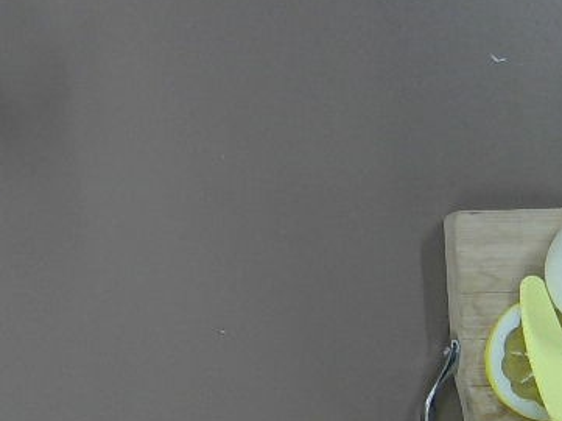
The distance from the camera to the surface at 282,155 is 38.0 centimeters.
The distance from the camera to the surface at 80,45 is 37.5 centimeters.
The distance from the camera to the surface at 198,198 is 37.0 centimeters.
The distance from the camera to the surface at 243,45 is 38.7 centimeters.
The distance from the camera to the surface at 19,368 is 34.2 centimeters.
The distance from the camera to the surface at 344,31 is 39.6 centimeters.
